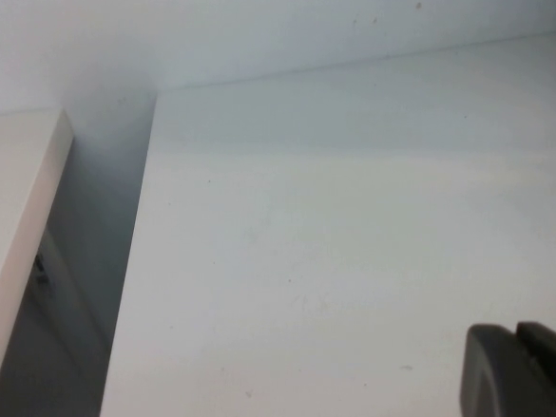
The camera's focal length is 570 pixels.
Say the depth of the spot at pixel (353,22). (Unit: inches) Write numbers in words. Twenty-two inches.
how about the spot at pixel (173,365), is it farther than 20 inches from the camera No.
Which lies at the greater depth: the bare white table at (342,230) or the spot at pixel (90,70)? The spot at pixel (90,70).
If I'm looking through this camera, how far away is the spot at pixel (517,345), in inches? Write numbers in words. Four inches.
